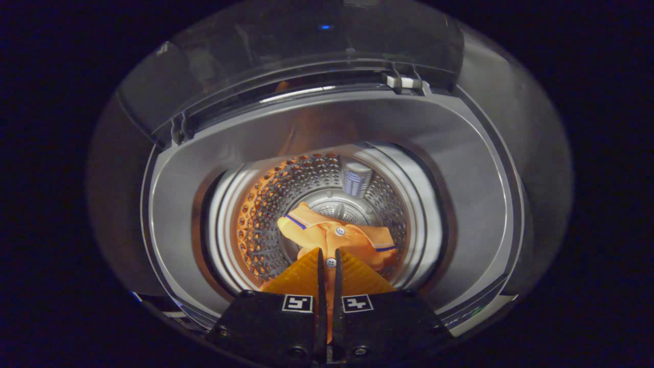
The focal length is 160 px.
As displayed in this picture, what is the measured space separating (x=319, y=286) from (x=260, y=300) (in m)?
0.04

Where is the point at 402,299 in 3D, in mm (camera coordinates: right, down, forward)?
(37, 68, 59)

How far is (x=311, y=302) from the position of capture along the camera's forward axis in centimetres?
6.1

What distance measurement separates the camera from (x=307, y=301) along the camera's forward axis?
0.06m

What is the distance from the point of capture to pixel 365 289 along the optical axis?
7.8 centimetres

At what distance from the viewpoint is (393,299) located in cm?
6.0

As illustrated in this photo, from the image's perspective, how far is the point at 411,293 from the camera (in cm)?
6.3

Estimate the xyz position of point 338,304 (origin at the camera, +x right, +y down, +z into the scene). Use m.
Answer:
(0.004, 0.071, 0.064)

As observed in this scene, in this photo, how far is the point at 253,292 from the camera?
2.52 inches

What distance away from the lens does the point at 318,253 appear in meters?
0.13

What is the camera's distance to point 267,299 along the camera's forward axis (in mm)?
60

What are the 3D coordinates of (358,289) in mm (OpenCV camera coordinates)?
(16, 71, 79)

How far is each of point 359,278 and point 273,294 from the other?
0.184 feet

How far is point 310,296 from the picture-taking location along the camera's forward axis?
0.219ft
